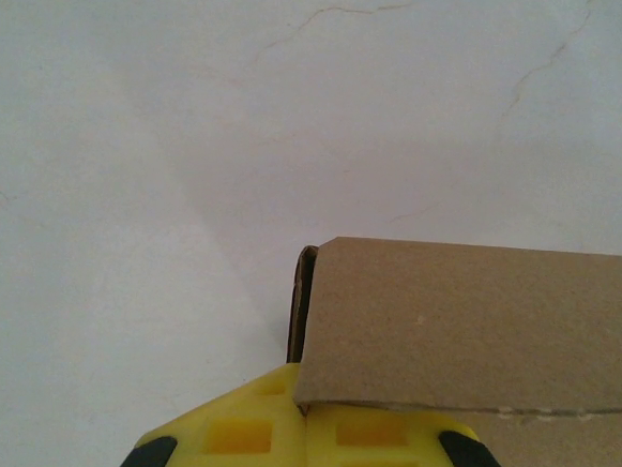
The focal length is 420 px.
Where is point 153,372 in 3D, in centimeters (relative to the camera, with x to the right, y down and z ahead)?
(-8.9, 7.8, 23.4)

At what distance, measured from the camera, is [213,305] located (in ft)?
0.810

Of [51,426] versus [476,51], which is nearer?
[51,426]

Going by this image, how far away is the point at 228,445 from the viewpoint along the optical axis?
2.82 inches

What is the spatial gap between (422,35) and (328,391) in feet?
1.002

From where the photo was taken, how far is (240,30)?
0.970 ft

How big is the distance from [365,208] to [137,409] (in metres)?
0.178

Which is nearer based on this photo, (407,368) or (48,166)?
(407,368)

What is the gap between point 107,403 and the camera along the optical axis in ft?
0.748

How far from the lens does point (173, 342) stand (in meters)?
0.240

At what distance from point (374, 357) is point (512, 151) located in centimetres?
26.7

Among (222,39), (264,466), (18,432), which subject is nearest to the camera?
(264,466)

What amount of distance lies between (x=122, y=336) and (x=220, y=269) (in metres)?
0.067

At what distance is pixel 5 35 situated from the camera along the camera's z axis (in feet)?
0.908

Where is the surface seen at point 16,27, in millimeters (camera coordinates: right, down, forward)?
(-200, -140, 279)

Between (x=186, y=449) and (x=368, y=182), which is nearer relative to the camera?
(x=186, y=449)

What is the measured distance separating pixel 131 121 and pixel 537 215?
0.906 feet

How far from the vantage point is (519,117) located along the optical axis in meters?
0.301

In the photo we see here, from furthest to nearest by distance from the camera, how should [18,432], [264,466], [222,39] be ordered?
[222,39] → [18,432] → [264,466]

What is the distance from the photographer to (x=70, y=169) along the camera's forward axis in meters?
0.258

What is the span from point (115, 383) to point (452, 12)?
0.343m

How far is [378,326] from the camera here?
0.254 feet

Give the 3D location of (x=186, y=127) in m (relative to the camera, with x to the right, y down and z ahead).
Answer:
(-0.081, -0.069, 0.273)
